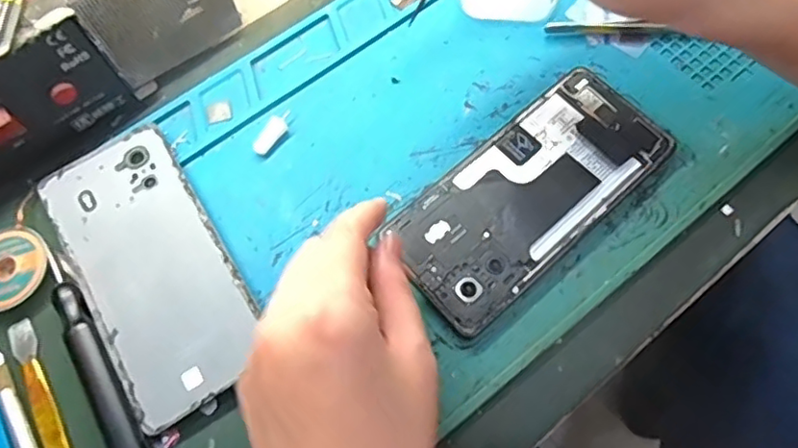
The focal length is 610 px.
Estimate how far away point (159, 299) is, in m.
0.322
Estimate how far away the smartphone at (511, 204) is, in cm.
33.2
